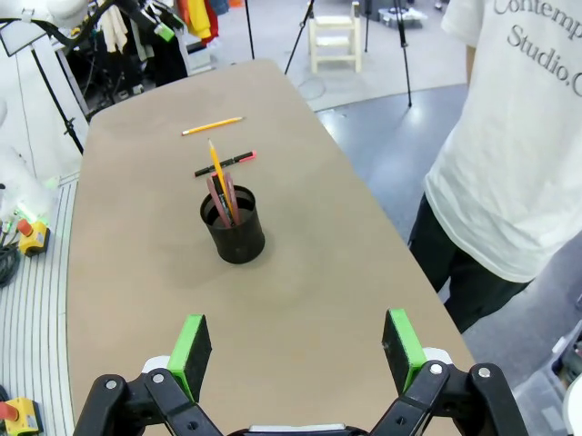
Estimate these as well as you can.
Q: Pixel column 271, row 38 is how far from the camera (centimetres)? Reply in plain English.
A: 312.3 cm or so.
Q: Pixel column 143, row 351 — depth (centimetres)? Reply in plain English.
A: I'd say 44.6 cm.
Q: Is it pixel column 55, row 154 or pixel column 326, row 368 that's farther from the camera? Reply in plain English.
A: It would be pixel column 55, row 154.
